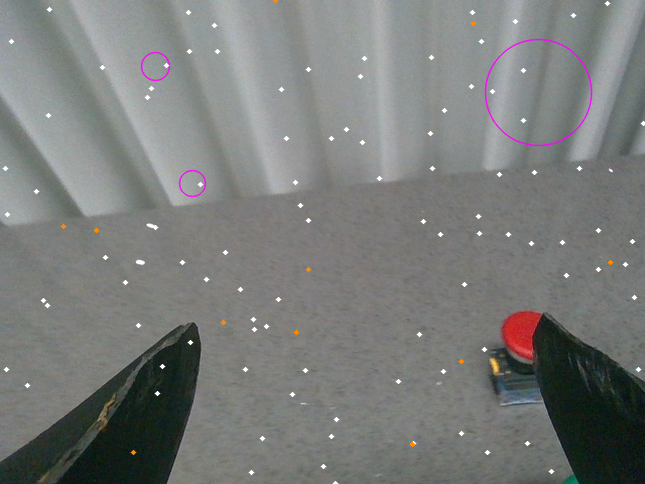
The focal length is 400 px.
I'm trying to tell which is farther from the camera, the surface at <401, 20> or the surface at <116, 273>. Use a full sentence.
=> In terms of distance to the camera, between the surface at <401, 20> and the surface at <116, 273> the larger belongs to the surface at <116, 273>.
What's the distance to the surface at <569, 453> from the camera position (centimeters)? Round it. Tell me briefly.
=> The depth of the surface at <569, 453> is 9 cm.
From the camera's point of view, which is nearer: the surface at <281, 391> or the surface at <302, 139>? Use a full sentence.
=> Looking at the surface at <281, 391> and the surface at <302, 139>, the camera sits closer to the surface at <281, 391>.
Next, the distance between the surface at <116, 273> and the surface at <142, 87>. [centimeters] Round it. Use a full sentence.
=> The distance separating the surface at <116, 273> and the surface at <142, 87> is roughly 25 cm.
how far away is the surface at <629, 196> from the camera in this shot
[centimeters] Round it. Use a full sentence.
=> The surface at <629, 196> appears at a camera distance of 49 cm.
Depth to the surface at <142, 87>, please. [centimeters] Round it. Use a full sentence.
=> The camera sees the surface at <142, 87> at a depth of 52 cm.
